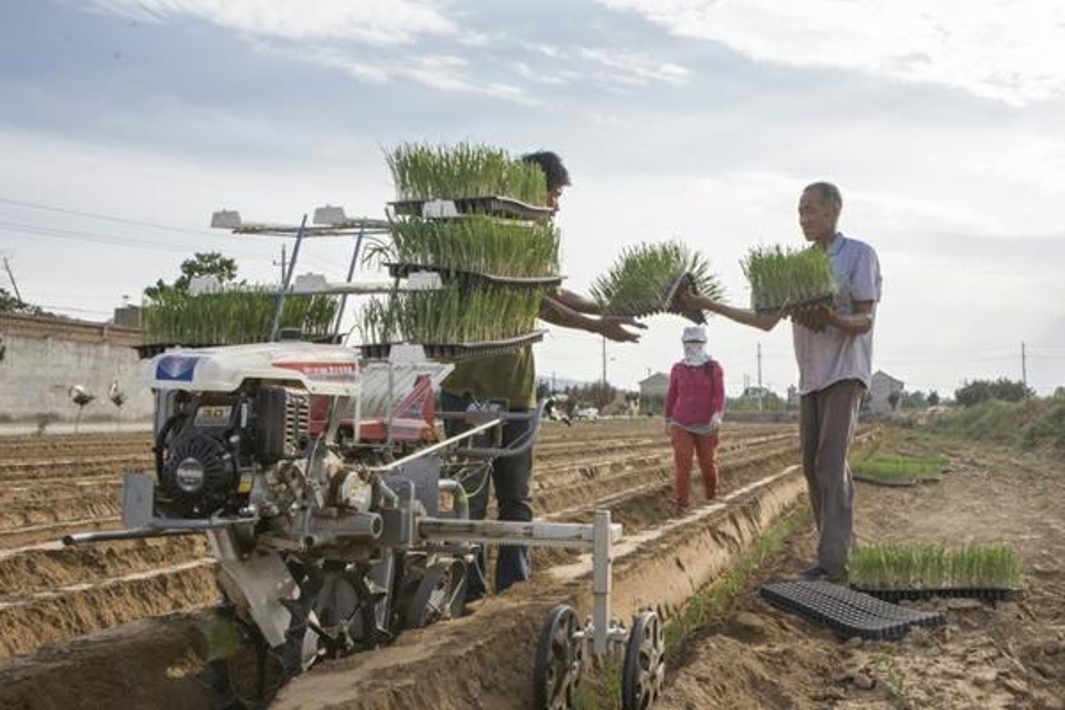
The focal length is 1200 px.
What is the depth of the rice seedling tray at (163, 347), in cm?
470.3
